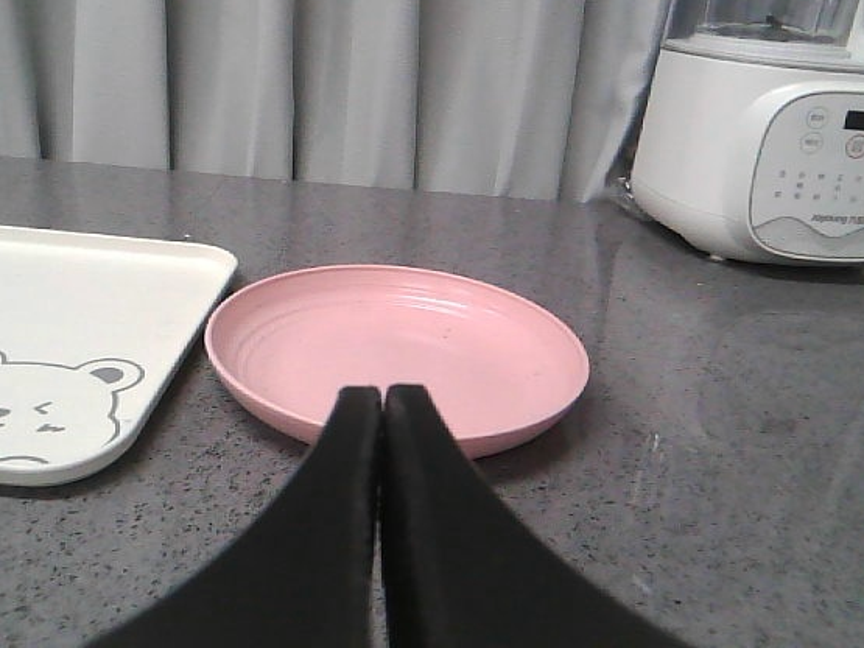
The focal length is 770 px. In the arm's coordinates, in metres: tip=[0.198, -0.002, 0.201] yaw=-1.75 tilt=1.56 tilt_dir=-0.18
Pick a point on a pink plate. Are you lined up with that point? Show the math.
Pink plate: at (502, 366)
Going straight down, the gripper lands: below the image
Offset right in the image ≈ 0.080 m
Offset up in the image ≈ 0.269 m
Image right, in the arm's axes = (cos(yaw), sin(yaw)) = (cos(-1.75), sin(-1.75)) = (-0.178, -0.984)
Image up, in the arm's axes = (-sin(yaw), cos(yaw)) = (0.984, -0.178)
Move = offset right * image right + offset up * image up = 0.080 * (-0.178, -0.984) + 0.269 * (0.984, -0.178) = (0.250, -0.127) m
Target = tip + move = (0.198, -0.002) + (0.250, -0.127) = (0.448, -0.129) m
Length of the move = sqrt(0.250^2 + (-0.127)^2) = 0.280 m
Lined up (within 0.02 m)? 0.280 >= 0.02, so no
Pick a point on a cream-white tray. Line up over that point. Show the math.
Cream-white tray: at (38, 343)
Going straight down, the gripper lands: below the image
Offset right in the image ≈ -0.169 m
Offset up in the image ≈ 0.267 m
Image right, in the arm's axes = (cos(yaw), sin(yaw)) = (cos(-1.75), sin(-1.75)) = (-0.178, -0.984)
Image up, in the arm's axes = (-sin(yaw), cos(yaw)) = (0.984, -0.178)
Move = offset right * image right + offset up * image up = -0.169 * (-0.178, -0.984) + 0.267 * (0.984, -0.178) = (0.293, 0.119) m
Target = tip + move = (0.198, -0.002) + (0.293, 0.119) = (0.491, 0.117) m
Length of the move = sqrt(0.293^2 + 0.119^2) = 0.316 m
Lined up before the move (within 0.02 m)? 0.316 >= 0.02, so no
